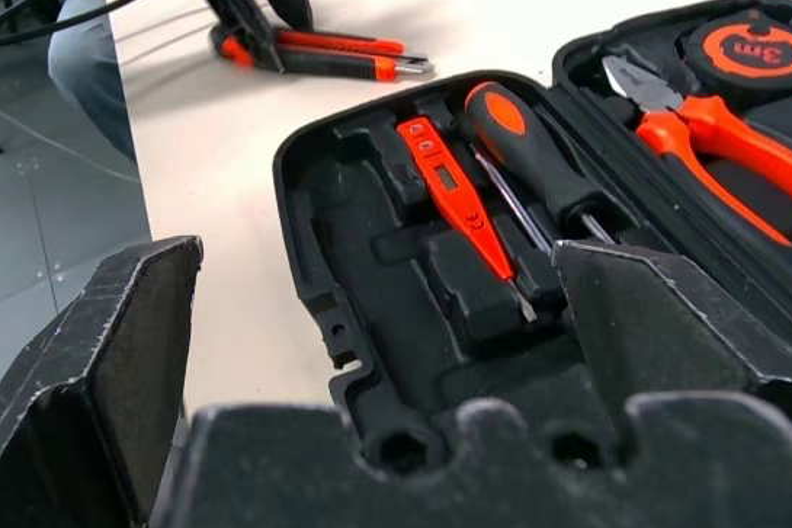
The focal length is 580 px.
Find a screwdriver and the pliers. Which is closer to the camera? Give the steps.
Screwdriver: at (510, 131), depth ≈ 26.2 cm
Pliers: at (304, 51), depth ≈ 36.1 cm
Compare the depths: 26.2 < 36.1
Answer: screwdriver
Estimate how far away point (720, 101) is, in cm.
25.5
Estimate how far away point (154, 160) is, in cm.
33.5
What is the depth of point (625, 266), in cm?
8.0
